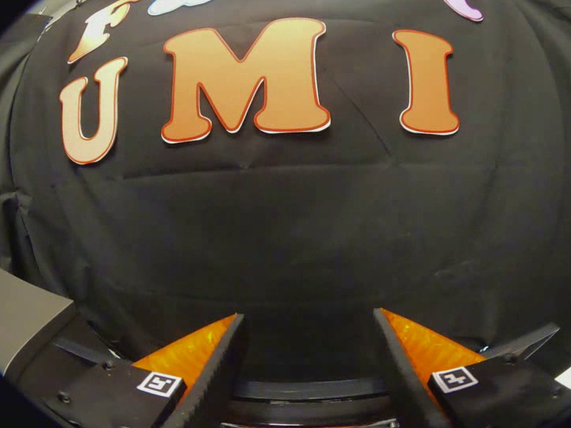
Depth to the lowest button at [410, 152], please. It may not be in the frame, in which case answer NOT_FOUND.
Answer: NOT_FOUND
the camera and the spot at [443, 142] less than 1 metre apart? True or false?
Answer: true
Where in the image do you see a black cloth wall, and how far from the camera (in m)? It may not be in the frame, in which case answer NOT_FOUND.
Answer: [303, 238], 0.57 metres
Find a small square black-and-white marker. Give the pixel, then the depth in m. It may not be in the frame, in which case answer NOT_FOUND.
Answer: [159, 384], 0.06 metres
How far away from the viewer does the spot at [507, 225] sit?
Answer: 0.55 metres
